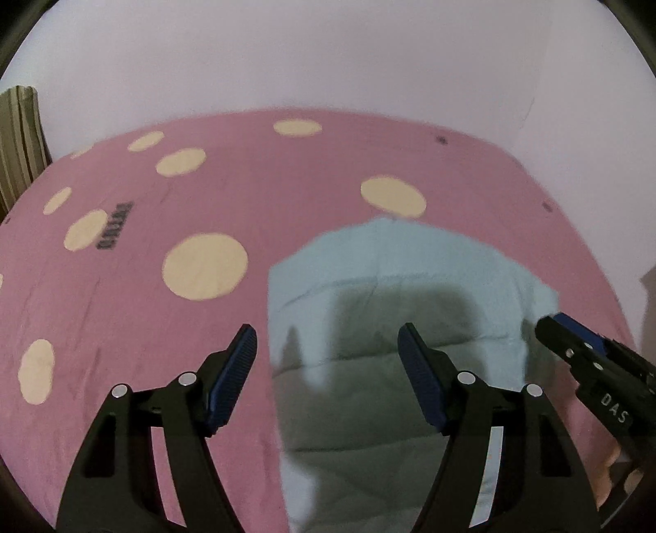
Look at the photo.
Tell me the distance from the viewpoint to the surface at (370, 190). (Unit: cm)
37.7 cm
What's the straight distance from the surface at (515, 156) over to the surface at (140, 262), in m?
1.163 m
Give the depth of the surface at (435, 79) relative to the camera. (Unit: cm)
53.3 cm
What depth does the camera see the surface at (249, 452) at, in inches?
6.0 in
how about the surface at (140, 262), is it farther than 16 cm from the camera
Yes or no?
Yes
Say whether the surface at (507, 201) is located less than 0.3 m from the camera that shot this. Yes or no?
No
